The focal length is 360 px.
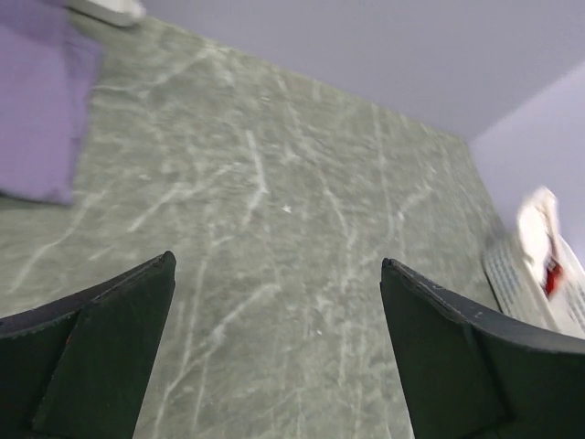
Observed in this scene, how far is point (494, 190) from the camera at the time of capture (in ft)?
2.881

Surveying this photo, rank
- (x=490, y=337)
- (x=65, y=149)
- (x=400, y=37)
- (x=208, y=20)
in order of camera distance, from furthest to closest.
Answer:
(x=400, y=37), (x=208, y=20), (x=65, y=149), (x=490, y=337)

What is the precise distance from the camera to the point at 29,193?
29.1cm

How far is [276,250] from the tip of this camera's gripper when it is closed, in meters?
0.280

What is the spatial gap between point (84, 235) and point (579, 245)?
0.880m

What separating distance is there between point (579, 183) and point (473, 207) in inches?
8.35

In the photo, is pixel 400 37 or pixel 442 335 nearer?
pixel 442 335

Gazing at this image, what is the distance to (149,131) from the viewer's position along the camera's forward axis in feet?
1.337

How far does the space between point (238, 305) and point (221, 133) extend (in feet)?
0.741

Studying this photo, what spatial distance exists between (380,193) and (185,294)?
0.379 m

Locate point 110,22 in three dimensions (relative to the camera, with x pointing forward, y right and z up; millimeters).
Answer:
(444, -227, 250)

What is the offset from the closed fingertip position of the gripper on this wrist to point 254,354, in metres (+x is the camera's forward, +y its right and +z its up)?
(0.204, -0.030, -0.114)

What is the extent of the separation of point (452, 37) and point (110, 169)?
0.611m

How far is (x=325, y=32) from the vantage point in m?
0.579

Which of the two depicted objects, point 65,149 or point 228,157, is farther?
point 228,157

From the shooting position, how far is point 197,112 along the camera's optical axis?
0.461 m

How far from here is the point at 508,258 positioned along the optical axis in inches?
23.75

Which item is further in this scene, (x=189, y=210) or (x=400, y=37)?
(x=400, y=37)

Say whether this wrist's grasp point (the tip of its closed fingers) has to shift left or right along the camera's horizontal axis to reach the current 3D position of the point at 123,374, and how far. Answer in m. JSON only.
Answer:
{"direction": "left", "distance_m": 0.044}

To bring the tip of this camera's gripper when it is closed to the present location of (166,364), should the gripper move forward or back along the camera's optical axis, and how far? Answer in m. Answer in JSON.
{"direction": "forward", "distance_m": 0.157}

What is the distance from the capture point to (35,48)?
1.094 ft

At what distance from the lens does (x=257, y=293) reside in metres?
0.387

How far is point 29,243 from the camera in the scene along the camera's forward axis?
0.960 ft

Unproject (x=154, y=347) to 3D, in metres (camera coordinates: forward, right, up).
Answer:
(0.129, -0.049, -0.045)

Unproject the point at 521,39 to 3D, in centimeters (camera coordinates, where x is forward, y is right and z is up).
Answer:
(66.4, 43.2, 34.1)

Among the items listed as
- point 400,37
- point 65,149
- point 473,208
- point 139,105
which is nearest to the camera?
point 65,149

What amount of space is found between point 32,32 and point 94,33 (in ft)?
0.339
